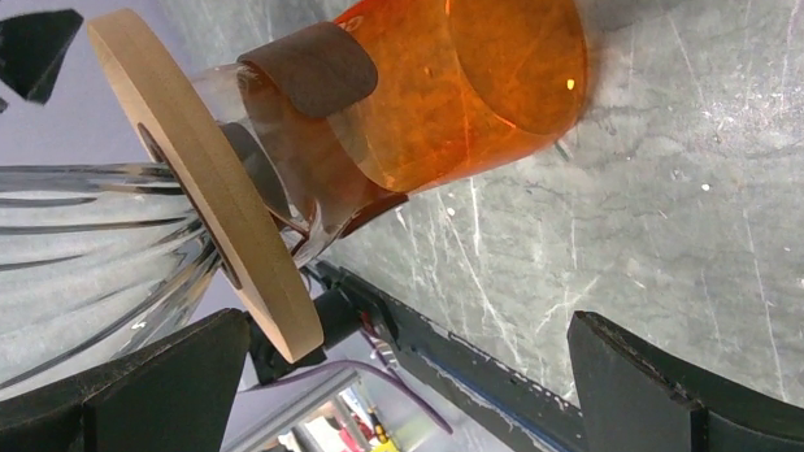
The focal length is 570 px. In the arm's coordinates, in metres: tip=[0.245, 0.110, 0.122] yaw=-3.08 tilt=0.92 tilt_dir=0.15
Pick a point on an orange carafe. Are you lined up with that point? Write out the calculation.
Orange carafe: at (466, 29)
Where the gripper would land if lowered vertically: (682, 140)
Gap right in the picture ~ -0.062 m
Gap up in the picture ~ 0.027 m
Picture right, in the arm's axes = (cos(yaw), sin(yaw)) = (cos(-3.08), sin(-3.08)) = (-0.998, -0.062)
Picture up, in the arm's axes = (-sin(yaw), cos(yaw)) = (0.062, -0.998)
Move = gap right * picture right + gap up * picture up = -0.062 * (-0.998, -0.062) + 0.027 * (0.062, -0.998) = (0.064, -0.023) m
New position = tip + move = (0.245, 0.110) + (0.064, -0.023) = (0.309, 0.087) m
Distance to move = sqrt(0.064**2 + (-0.023)**2) = 0.068 m
Lined up (within 0.02 m)? 0.068 >= 0.02, so no
